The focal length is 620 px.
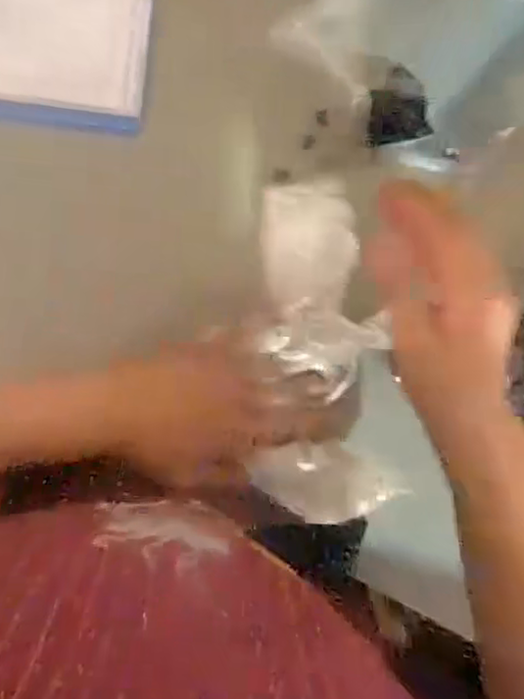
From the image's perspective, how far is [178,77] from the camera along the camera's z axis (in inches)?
18.94

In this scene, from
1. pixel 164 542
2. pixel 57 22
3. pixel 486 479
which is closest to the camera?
pixel 164 542

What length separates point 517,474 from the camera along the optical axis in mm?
381

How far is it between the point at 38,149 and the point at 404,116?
0.967 ft

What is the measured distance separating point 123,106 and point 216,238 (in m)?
0.13

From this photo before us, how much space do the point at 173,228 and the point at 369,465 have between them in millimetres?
246

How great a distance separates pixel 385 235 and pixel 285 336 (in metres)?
0.12

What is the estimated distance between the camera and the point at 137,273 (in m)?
0.51

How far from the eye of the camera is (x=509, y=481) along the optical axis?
381 millimetres

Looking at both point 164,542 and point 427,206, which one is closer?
point 164,542

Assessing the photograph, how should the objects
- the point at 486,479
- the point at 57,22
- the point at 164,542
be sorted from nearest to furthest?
the point at 164,542 → the point at 486,479 → the point at 57,22

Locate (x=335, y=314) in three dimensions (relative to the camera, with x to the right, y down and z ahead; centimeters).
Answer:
(5.5, -2.9, 46.9)

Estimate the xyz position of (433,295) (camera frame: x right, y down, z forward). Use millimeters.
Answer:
(138, -46, 507)

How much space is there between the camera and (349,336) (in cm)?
46.9

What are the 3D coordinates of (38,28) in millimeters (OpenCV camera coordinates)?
(-178, -255, 452)

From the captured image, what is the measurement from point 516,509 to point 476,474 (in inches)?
1.06

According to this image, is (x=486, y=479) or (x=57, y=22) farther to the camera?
(x=57, y=22)

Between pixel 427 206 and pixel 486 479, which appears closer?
pixel 486 479

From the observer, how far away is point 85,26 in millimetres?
450

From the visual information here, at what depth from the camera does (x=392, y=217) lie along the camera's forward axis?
0.50m

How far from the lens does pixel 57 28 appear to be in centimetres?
45.2

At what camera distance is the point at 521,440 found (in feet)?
1.23

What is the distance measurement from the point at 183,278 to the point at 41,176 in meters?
0.14
